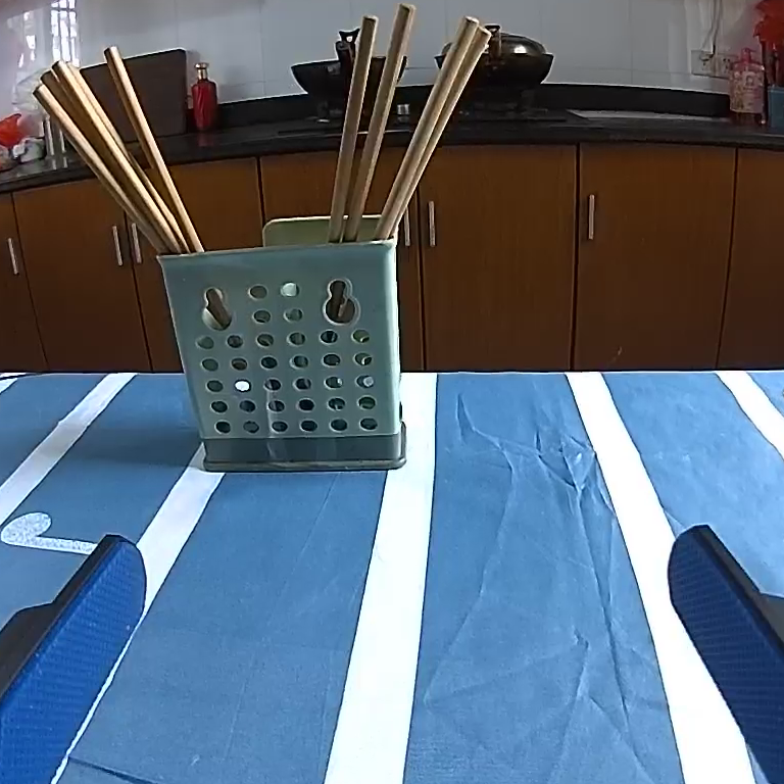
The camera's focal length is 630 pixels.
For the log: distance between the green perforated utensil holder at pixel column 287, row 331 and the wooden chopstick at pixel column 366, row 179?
9.8 centimetres

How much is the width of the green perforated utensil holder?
12.7 centimetres

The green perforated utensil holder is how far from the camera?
34.3 centimetres

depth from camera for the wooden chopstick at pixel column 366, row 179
29.4 centimetres

